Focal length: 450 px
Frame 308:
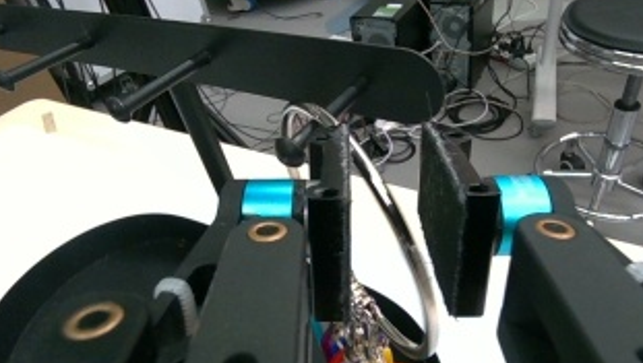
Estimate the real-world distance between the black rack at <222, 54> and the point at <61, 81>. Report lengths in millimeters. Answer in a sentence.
The actual distance between the black rack at <222, 54> and the point at <61, 81> is close to 2000mm.
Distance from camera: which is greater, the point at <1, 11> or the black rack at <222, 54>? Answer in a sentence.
Comparing the black rack at <222, 54> and the point at <1, 11>, the more distant object is the point at <1, 11>.
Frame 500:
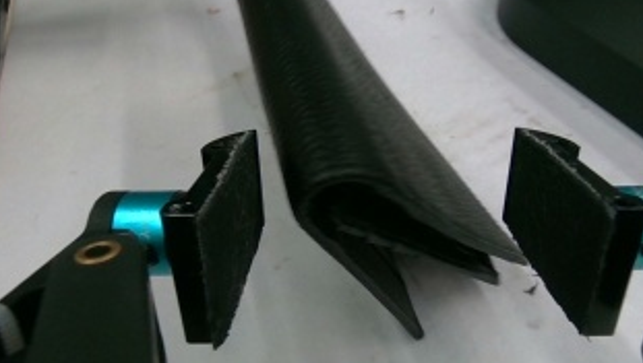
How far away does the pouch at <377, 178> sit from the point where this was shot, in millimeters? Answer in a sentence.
In camera coordinates, the pouch at <377, 178> has a depth of 84mm.
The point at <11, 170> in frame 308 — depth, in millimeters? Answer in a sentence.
The depth of the point at <11, 170> in frame 308 is 492mm.
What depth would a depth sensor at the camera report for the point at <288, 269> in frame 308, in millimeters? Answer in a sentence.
From where the picture was taken, the point at <288, 269> in frame 308 is about 66mm away.
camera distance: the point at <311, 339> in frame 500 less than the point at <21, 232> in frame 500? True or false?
true
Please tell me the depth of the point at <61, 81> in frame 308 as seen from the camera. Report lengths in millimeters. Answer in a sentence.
In camera coordinates, the point at <61, 81> in frame 308 has a depth of 1861mm.
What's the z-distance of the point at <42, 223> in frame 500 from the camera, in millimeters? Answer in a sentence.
The estimated depth of the point at <42, 223> in frame 500 from the camera is 209mm.
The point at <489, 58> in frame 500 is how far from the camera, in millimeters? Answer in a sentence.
The point at <489, 58> in frame 500 appears at a camera distance of 252mm.
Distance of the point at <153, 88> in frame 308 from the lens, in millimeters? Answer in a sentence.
Measured from the camera, the point at <153, 88> in frame 308 is 155mm away.
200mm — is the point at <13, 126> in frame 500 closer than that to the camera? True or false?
false
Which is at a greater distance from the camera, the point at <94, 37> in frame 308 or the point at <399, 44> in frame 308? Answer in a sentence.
Between the point at <94, 37> in frame 308 and the point at <399, 44> in frame 308, the object deeper in the scene is the point at <399, 44> in frame 308.
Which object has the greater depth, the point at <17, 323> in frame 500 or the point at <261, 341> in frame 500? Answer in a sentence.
From the camera's viewpoint, the farther of the point at <17, 323> in frame 500 and the point at <261, 341> in frame 500 is the point at <261, 341> in frame 500.
